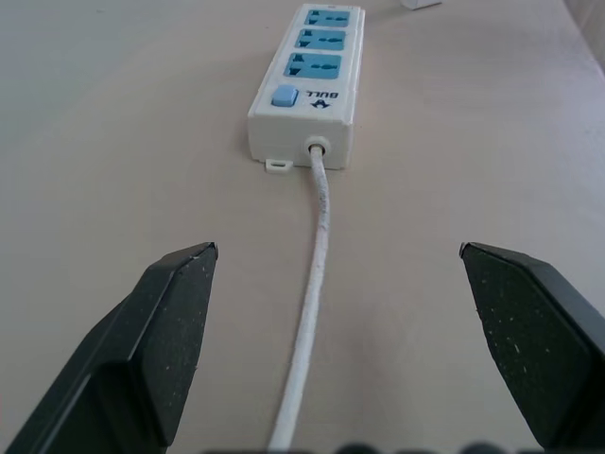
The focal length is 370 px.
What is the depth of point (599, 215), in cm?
19.4
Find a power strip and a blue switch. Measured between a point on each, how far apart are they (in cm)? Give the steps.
Power strip: pixel (303, 106), depth ≈ 19.4 cm
Blue switch: pixel (286, 94), depth ≈ 19.6 cm
Gap across the image ≈ 1.2 cm
Depth gap = 19.6 − 19.4 = 0.2 cm
Straight-line distance = √(gap across the image² + depth gap²) = √(1.2² + 0.2²) = 1.2 cm
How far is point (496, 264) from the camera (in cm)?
8.5
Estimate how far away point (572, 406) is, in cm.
6.2
